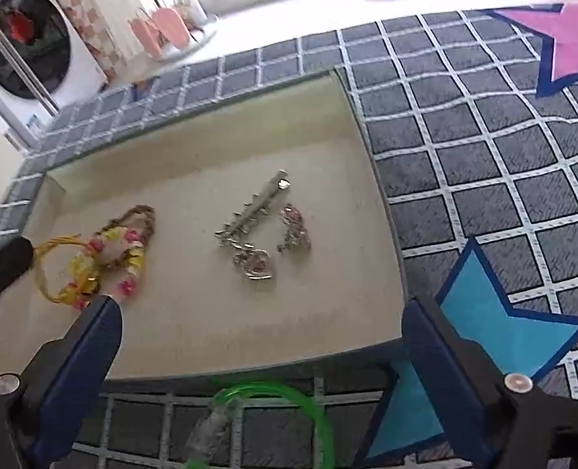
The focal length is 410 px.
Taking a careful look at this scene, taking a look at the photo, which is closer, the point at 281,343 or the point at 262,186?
the point at 281,343

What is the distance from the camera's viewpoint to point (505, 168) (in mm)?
233

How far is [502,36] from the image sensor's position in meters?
0.304

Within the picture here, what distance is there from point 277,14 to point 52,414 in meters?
1.892

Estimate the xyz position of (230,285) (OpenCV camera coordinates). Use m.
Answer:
(-0.035, 0.031, 0.243)

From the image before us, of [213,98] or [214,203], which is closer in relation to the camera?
[214,203]

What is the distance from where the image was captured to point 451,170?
0.807ft

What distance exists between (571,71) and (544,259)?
183 millimetres

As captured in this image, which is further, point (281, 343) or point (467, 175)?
point (467, 175)

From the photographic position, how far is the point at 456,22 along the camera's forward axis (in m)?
0.333

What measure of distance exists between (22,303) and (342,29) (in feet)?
1.311

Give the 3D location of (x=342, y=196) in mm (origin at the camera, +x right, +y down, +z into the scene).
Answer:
(34, -24, 258)

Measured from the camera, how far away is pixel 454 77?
0.956ft

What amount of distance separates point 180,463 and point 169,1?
1955mm

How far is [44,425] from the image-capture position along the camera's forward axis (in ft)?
0.207

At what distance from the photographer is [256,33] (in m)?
1.593

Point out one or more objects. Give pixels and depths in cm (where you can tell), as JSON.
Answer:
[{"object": "cloth", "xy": [566, 205], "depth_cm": 20.4}, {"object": "green ring", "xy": [264, 452]}]

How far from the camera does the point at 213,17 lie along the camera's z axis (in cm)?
182.3
